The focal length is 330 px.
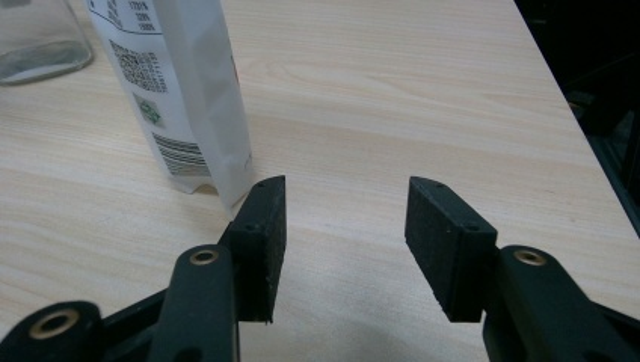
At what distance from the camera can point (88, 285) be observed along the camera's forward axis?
13.6cm

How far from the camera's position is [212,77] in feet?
0.379

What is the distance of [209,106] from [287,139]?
0.086 metres

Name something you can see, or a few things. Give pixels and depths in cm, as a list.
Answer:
- pouch [181,91]: 10.6 cm

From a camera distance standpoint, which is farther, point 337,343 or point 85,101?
point 85,101

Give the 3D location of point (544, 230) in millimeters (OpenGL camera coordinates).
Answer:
(109, -24, -158)

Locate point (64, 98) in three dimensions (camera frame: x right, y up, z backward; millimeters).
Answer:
(-182, 58, -232)

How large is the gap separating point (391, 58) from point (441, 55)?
0.045 meters

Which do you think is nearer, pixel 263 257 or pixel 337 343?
pixel 263 257

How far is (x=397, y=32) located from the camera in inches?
12.44

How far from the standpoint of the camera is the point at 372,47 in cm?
29.3

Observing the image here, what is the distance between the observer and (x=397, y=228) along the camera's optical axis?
6.23 inches

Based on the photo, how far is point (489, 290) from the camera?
0.235 ft

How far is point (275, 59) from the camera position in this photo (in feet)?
0.900

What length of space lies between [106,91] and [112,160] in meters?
0.083

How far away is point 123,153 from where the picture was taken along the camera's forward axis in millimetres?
193

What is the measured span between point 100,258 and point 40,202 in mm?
55

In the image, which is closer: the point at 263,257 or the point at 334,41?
the point at 263,257
